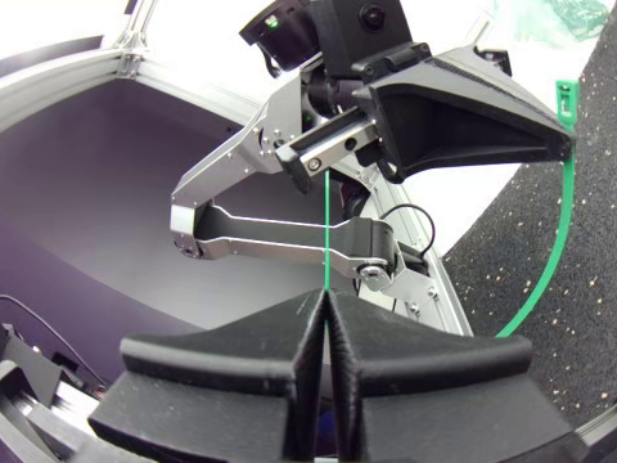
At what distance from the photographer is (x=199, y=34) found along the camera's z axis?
54.7 centimetres

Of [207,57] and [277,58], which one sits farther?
[207,57]

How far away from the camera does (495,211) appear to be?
352 millimetres

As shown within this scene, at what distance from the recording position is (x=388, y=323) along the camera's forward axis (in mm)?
63

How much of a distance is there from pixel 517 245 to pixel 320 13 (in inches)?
13.29

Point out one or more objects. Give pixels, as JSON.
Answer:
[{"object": "strap", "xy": [558, 245]}]

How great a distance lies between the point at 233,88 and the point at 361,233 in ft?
1.546

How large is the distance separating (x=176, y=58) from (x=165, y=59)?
0.034m

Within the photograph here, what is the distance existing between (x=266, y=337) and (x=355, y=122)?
4.51 inches

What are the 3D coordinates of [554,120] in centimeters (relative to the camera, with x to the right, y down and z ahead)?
(8.2, -3.7, 6.7)

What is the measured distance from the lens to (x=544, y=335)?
0.219 meters

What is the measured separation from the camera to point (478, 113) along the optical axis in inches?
3.71

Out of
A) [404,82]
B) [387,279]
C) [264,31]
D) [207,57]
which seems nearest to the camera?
[404,82]

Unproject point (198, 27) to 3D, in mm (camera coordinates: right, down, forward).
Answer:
(-274, -478, 537)

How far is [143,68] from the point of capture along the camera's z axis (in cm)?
55.4

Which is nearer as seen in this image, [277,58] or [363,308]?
[363,308]

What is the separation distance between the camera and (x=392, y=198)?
1.994 feet

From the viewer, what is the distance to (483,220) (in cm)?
36.9
